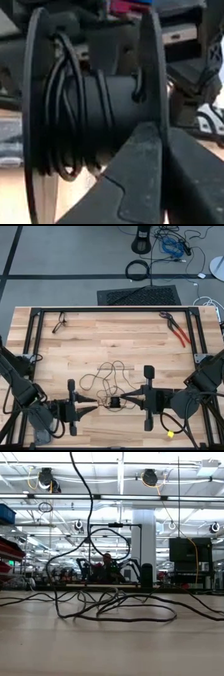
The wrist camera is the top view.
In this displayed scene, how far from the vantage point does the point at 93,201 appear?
0.222 ft

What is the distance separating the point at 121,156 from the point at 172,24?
189 mm

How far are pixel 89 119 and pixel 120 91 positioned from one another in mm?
13

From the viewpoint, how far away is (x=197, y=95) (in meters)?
0.68

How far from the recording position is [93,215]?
0.206 ft

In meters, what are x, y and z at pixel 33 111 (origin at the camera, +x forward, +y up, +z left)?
(0.116, 0.000, 0.021)

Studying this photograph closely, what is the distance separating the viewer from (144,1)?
2.10 meters

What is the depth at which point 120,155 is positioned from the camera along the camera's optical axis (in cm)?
8.6

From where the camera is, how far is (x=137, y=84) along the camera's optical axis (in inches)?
5.00

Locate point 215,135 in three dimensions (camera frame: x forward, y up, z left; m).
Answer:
(0.715, -0.040, -0.178)

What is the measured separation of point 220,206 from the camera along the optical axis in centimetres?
6.6

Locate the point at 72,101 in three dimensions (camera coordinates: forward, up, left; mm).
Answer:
(126, 3, 12)

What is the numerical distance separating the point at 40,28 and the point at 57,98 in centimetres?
2.1

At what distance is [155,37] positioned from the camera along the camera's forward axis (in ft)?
0.38

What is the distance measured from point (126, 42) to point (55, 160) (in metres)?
0.14

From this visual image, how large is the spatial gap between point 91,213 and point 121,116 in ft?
0.21

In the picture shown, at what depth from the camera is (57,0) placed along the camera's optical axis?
9.61 inches
